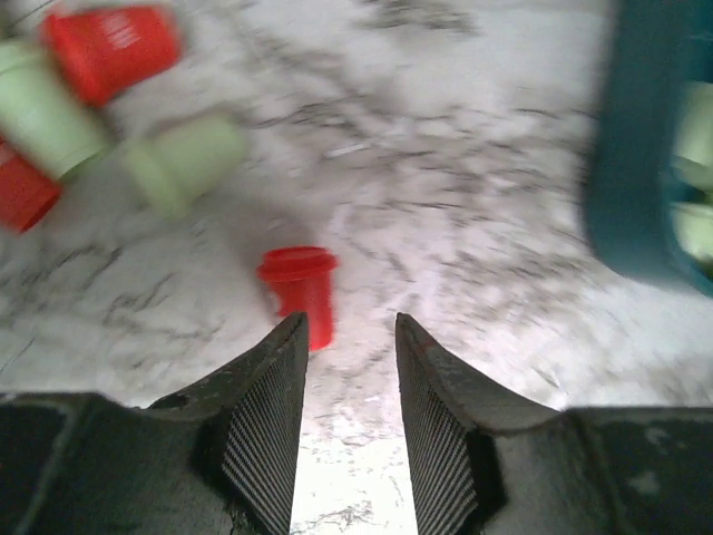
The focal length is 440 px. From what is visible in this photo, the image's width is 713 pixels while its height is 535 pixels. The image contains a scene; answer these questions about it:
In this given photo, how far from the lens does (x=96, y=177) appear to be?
7.44 inches

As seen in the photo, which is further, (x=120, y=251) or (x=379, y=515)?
(x=379, y=515)

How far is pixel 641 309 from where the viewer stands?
0.276 metres

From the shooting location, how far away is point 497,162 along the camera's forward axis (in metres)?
0.246

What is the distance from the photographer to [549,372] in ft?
0.841

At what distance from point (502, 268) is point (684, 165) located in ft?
0.429

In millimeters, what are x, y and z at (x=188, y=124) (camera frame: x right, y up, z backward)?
(-70, 60, -181)

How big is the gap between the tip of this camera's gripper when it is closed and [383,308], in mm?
80

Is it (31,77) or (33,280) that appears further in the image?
(33,280)

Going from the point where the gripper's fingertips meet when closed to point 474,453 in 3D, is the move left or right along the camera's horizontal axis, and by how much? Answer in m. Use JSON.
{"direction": "right", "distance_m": 0.019}

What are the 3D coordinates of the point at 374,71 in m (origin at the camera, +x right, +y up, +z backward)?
(0.010, 0.102, -0.225)

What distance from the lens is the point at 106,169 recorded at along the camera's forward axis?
7.49 inches

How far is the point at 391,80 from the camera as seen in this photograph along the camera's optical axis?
0.748 feet

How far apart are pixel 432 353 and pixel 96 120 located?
0.179 metres

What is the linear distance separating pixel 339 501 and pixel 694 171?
280mm

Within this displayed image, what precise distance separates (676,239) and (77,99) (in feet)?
0.868

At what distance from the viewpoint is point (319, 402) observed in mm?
217

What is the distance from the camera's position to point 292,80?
213 millimetres

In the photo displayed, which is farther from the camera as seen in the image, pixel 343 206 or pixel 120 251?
pixel 343 206

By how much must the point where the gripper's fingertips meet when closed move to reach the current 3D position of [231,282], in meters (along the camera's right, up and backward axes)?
(-0.053, 0.012, -0.055)

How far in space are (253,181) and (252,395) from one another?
14.6cm

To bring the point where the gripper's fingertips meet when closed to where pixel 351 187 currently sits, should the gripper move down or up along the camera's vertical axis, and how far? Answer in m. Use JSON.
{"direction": "up", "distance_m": 0.059}

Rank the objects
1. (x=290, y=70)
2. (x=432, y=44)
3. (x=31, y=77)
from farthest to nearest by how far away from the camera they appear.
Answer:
(x=432, y=44)
(x=290, y=70)
(x=31, y=77)

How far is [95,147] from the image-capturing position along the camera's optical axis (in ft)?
0.562

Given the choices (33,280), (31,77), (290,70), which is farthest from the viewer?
(290,70)

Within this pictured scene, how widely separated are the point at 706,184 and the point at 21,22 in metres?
0.372

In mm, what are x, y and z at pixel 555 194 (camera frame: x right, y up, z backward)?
(118, 44, -257)
